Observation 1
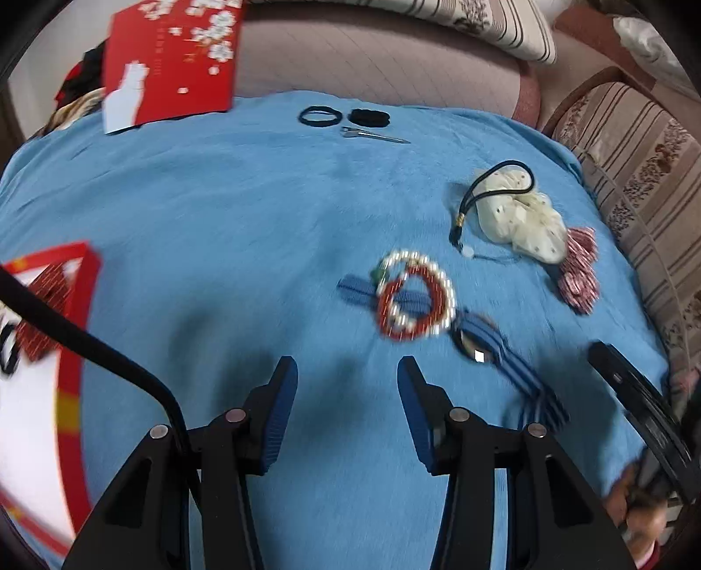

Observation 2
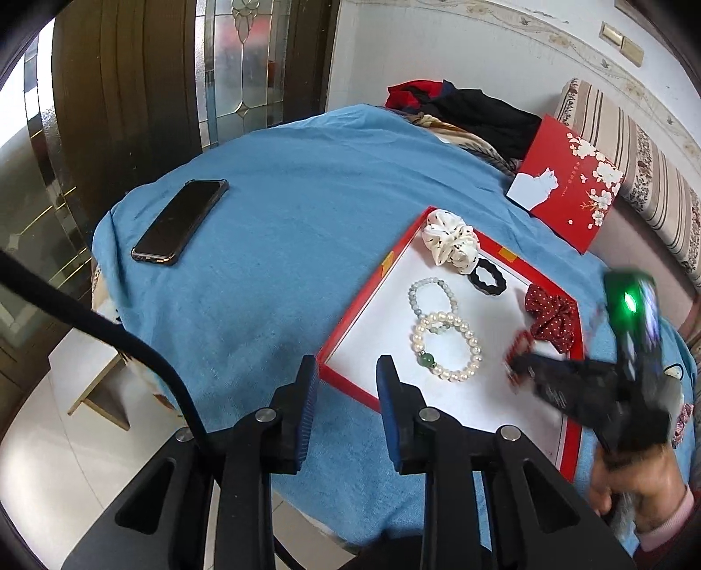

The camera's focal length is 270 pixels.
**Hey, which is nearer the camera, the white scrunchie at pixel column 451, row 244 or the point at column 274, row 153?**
the white scrunchie at pixel column 451, row 244

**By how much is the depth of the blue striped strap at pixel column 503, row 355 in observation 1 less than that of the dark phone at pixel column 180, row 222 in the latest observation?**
10.0 centimetres

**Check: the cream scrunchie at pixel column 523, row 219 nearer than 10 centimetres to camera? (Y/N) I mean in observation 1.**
N

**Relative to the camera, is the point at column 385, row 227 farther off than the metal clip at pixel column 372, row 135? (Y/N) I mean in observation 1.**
N

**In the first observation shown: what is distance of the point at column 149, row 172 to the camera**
around 20.9 centimetres

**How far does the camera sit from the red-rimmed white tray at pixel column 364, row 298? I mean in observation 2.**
around 24.8 centimetres

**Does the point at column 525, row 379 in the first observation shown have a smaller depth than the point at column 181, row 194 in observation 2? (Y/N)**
Y

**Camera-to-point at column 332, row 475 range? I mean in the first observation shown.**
around 13.2 centimetres

